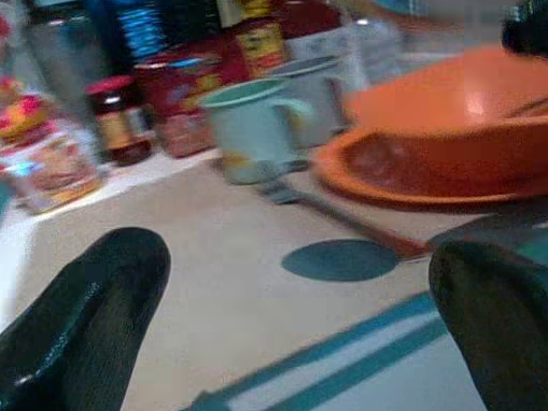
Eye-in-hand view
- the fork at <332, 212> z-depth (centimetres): 30.7
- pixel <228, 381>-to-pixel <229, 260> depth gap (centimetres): 8.8
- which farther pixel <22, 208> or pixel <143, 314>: pixel <22, 208>
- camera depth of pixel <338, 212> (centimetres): 30.5
